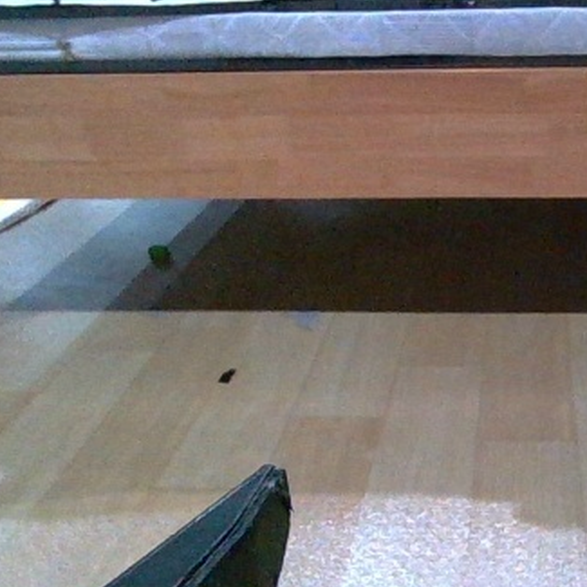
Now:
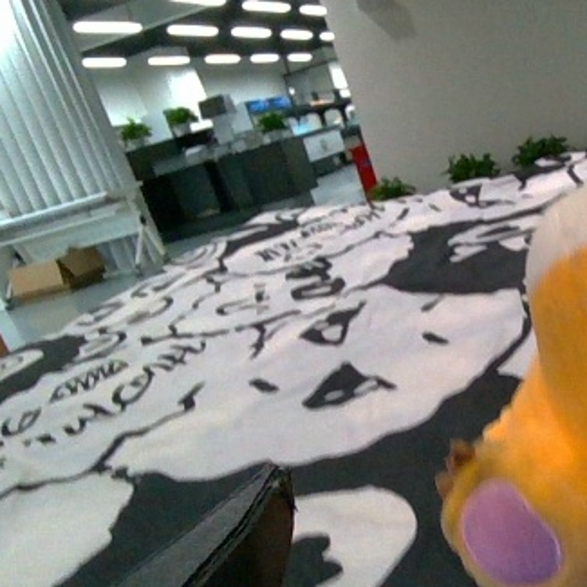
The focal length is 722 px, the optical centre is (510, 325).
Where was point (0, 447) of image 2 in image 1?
out of view
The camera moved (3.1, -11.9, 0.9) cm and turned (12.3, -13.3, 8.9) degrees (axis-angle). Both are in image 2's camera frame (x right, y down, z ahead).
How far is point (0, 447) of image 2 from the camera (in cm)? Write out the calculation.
In image 1: out of view, so can't triangulate
Depth by eye ~ 57.2 cm
